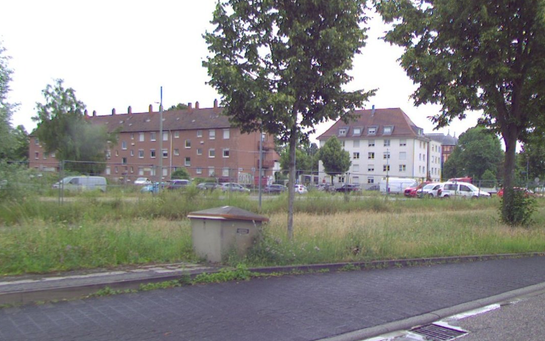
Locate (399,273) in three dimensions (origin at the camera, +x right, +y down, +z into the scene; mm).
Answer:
(2182, 1686, 8397)

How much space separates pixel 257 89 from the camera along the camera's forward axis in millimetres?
11593

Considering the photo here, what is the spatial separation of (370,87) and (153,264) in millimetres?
6531

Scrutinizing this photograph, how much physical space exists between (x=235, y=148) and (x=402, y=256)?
66646mm

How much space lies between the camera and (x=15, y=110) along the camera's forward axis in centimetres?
1816

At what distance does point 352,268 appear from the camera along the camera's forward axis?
28.5 ft

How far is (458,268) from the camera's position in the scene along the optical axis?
29.5ft

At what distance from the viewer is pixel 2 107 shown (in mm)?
16587

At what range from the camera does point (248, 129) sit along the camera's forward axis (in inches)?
419

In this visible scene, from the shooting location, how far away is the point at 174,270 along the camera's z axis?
24.6ft

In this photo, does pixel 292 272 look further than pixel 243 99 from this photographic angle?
No

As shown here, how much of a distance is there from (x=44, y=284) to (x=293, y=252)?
150 inches

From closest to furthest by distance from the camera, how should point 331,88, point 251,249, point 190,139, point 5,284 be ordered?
point 5,284 → point 251,249 → point 331,88 → point 190,139

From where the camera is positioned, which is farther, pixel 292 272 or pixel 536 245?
pixel 536 245

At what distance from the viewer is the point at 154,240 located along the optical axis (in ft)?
31.1

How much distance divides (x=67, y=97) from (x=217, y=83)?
57876 millimetres

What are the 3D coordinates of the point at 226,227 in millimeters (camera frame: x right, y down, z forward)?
(-746, 904, 8424)

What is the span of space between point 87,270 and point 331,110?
18.2 feet

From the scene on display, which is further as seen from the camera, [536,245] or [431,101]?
[431,101]

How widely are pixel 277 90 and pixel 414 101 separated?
22.8 ft

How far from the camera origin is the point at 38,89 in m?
63.0

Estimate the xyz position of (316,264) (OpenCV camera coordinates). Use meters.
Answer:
(0.76, 1.53, 8.47)

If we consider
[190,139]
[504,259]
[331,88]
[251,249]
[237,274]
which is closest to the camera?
[237,274]
